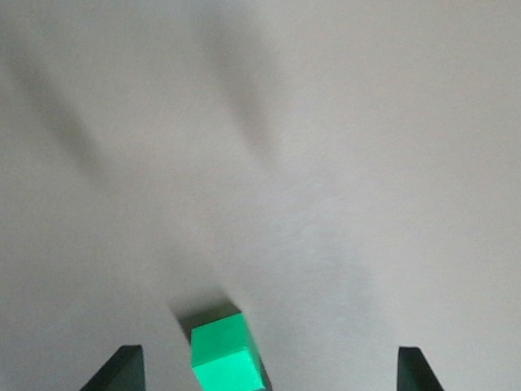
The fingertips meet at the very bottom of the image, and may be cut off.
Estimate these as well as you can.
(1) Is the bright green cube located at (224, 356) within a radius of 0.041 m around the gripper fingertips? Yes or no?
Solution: No
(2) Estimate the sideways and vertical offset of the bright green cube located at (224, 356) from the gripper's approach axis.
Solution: 0.030 m to the left, 0.022 m down
